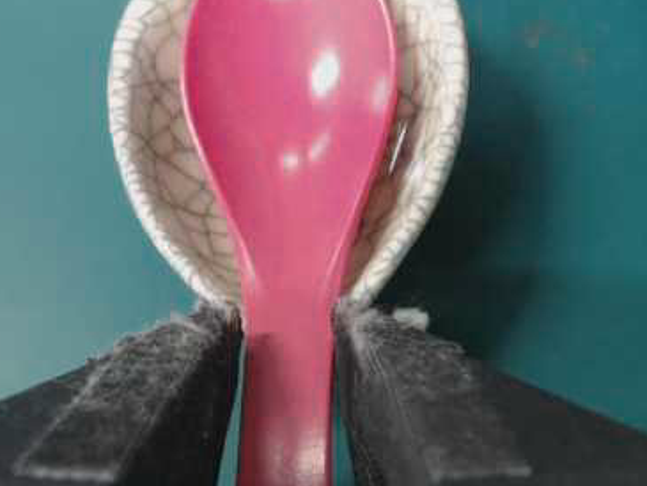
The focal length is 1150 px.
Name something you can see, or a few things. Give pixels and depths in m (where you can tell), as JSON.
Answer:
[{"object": "spoon", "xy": [289, 78]}, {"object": "dish", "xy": [144, 78], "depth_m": 0.213}]

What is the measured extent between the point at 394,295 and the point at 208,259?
0.038 m

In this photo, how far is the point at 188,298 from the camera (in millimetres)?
219

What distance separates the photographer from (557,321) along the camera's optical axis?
8.22 inches

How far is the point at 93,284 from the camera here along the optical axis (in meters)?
0.223

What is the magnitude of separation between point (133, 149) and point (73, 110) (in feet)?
0.149

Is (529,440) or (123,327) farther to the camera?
(123,327)

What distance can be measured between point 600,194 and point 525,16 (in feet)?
0.148

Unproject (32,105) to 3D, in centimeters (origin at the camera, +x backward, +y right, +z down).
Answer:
(-24.7, -6.2, -2.9)

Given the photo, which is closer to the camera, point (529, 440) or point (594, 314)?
point (529, 440)

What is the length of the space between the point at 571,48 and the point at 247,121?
7.8 cm

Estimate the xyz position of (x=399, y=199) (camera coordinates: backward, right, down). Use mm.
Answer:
(-200, 13, -7)

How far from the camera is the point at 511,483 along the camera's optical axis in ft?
0.290

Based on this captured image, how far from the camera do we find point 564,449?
96mm

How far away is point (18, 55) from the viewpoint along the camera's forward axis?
0.254 meters

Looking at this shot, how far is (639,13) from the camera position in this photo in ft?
0.788

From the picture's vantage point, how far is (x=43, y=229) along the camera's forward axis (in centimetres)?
23.1
